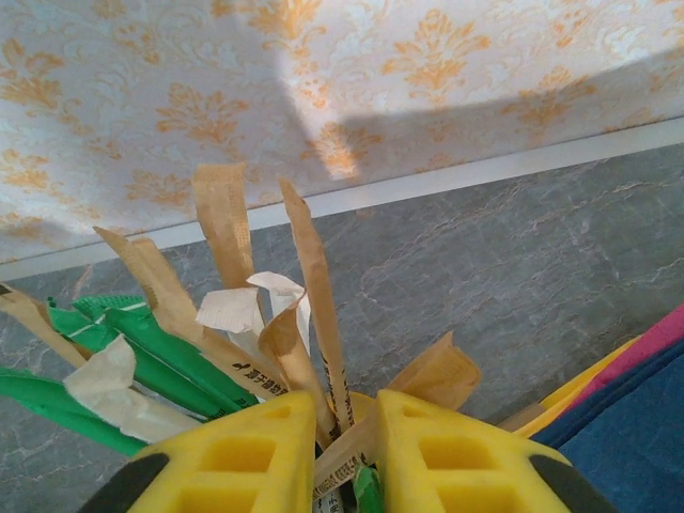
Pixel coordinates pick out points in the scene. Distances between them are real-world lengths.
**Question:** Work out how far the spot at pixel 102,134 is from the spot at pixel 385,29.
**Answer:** about 18.1 centimetres

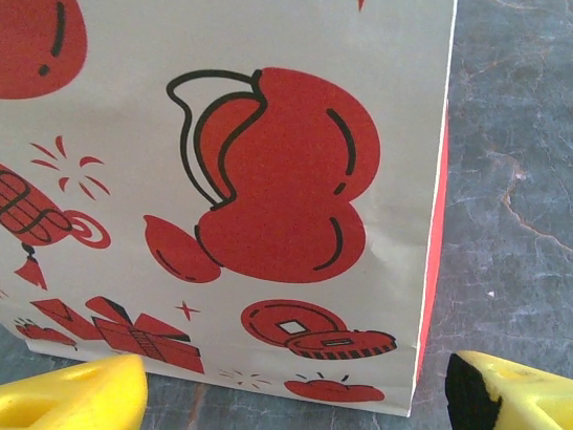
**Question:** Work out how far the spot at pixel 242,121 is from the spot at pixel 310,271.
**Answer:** about 4.9 centimetres

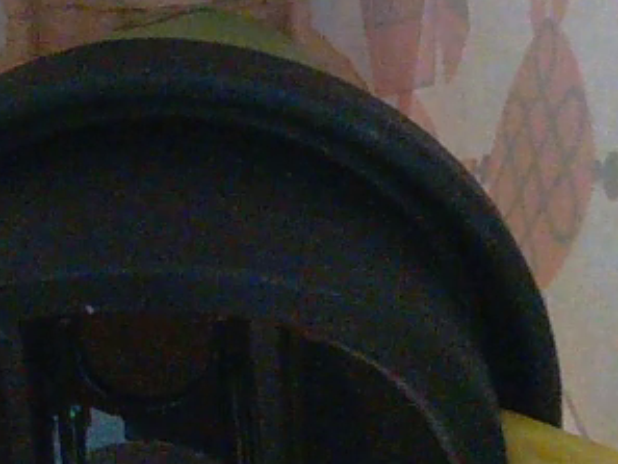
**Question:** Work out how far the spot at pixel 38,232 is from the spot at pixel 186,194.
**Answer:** about 1.3 centimetres

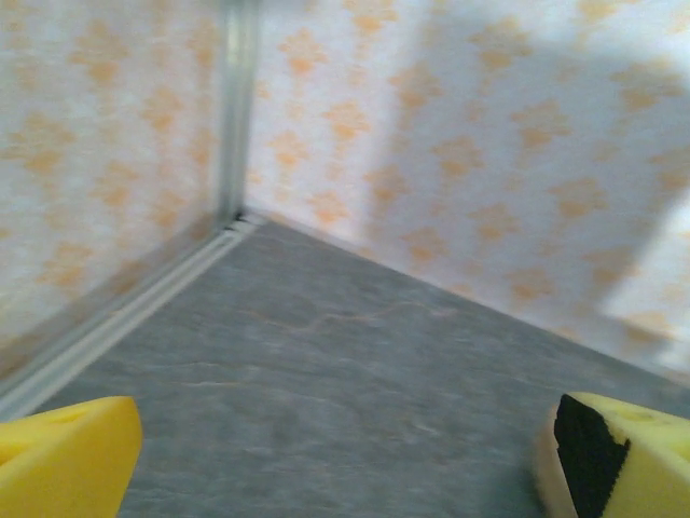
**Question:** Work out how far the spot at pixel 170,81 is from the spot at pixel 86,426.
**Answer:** about 45.8 centimetres

